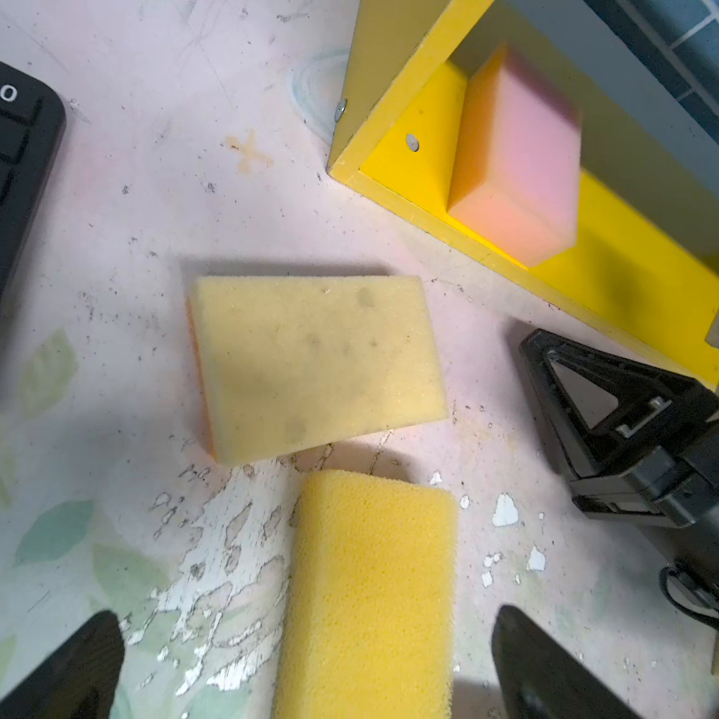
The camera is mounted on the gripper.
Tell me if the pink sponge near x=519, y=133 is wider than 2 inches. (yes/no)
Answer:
Yes
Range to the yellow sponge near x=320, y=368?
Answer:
6.8 inches
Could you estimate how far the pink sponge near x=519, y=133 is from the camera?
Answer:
8.8 inches
